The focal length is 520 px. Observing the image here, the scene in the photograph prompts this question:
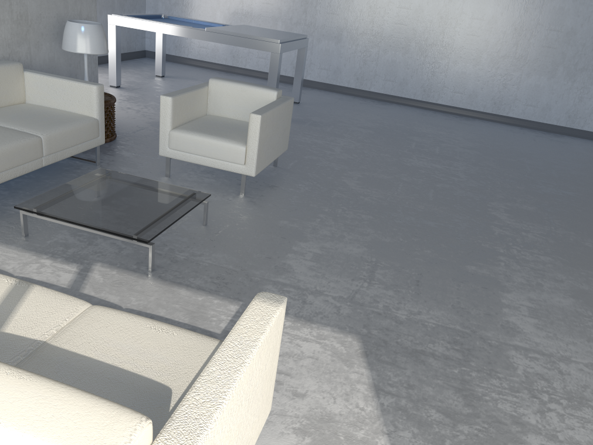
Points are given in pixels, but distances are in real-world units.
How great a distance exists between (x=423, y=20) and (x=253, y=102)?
427 cm

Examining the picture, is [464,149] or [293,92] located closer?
[464,149]

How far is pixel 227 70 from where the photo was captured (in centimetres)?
829

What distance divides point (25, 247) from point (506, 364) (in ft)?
7.94

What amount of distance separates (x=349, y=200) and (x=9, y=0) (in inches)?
113

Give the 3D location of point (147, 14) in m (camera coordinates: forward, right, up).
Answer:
(6.55, -1.88, 2.62)

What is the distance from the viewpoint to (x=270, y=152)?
387 cm

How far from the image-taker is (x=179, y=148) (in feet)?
12.1

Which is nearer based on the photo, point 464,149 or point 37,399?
point 37,399

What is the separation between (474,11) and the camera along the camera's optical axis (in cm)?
704

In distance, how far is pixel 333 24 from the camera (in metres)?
7.60

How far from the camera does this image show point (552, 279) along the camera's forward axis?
3149 millimetres

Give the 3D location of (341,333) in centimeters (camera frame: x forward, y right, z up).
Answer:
(238, 21, -50)

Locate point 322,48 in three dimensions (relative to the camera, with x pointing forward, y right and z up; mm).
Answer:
(7763, 394, 2597)

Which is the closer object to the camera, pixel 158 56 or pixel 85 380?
pixel 85 380

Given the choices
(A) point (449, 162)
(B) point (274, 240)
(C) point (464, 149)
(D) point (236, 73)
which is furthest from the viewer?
(D) point (236, 73)

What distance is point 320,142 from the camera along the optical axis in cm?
525

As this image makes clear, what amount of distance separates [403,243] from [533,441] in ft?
5.19

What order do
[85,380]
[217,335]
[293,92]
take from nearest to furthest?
[85,380] → [217,335] → [293,92]

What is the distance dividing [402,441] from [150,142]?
347 cm

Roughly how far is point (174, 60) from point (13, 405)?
8233 mm

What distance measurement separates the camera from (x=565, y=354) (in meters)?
2.46

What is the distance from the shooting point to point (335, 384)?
2.06 meters
